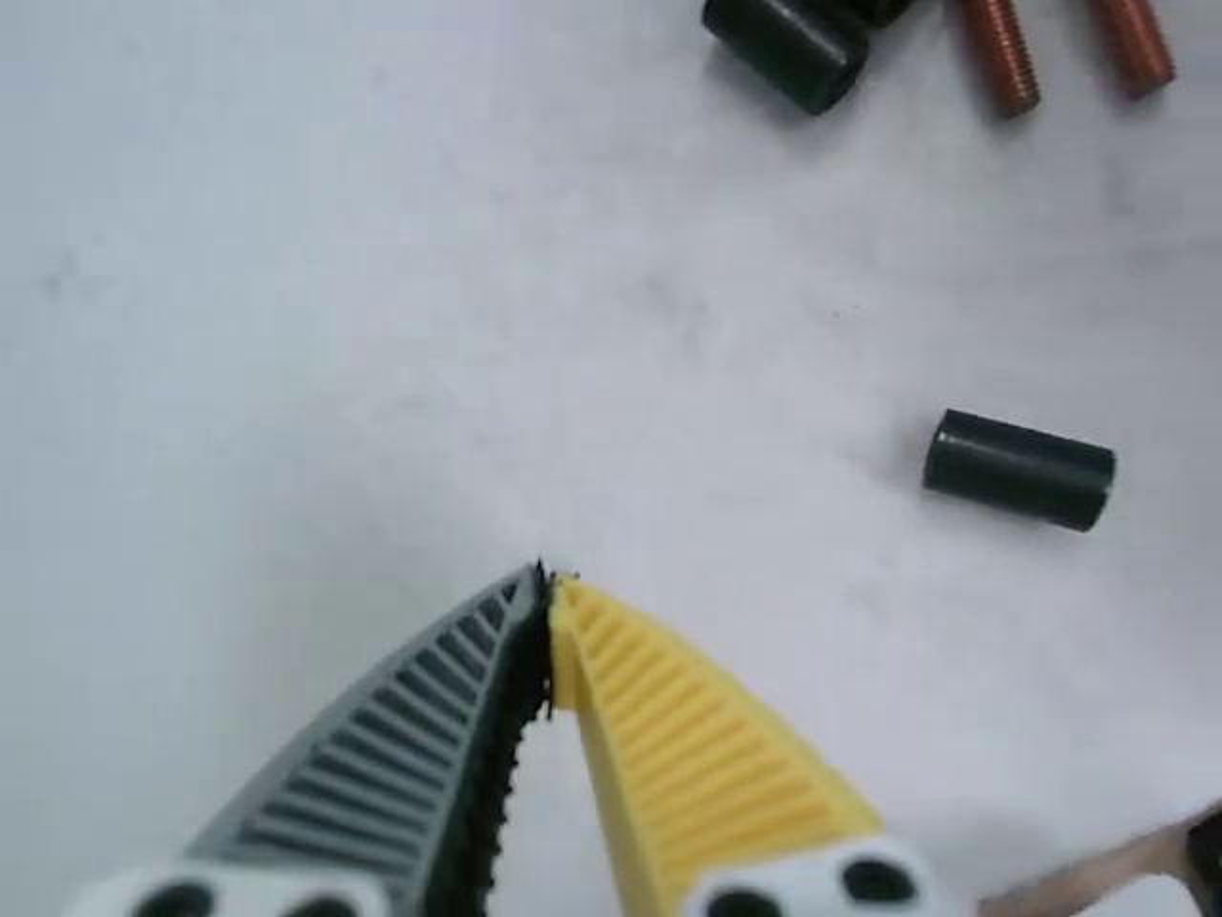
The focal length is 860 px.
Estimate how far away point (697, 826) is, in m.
0.085
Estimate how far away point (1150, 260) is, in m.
0.174
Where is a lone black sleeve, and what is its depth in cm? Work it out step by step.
Position in the image: (1018, 469)
Endpoints: (1008, 510), (1030, 429)
Span in pixels = √((1030 − 1008)² + (510 − 429)²) = 84 px
Actual span ≈ 1.7 cm
Depth = focal length × actual span ÷ span in pixels = 860 × 1.7 ÷ 84 = 17.4 cm
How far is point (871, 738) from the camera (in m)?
0.204
